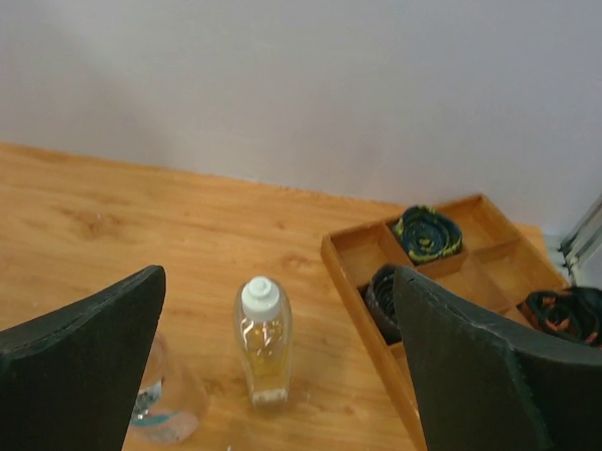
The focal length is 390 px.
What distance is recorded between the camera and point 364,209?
2.061ft

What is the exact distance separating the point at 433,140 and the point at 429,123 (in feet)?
0.093

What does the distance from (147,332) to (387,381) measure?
0.361m

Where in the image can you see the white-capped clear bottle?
[264, 338]

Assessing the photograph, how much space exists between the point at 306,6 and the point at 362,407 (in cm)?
46.1

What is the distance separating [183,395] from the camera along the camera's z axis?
334 millimetres

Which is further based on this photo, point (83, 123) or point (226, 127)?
point (83, 123)

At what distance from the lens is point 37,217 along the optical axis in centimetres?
59.7

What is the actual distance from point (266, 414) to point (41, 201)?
0.496 metres

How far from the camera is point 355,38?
468mm

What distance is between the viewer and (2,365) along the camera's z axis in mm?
67

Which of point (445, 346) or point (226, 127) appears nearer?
point (445, 346)

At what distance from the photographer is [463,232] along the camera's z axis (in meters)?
0.591

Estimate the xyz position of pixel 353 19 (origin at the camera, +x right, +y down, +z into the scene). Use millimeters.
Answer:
(61, -240, 453)

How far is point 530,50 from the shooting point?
1.438ft

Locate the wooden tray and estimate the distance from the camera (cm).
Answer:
(353, 261), 55.5 cm

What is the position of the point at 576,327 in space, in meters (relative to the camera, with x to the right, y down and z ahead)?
(0.310, 0.115, 0.439)

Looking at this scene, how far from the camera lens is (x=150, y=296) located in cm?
13.6

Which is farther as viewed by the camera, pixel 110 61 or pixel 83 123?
pixel 83 123
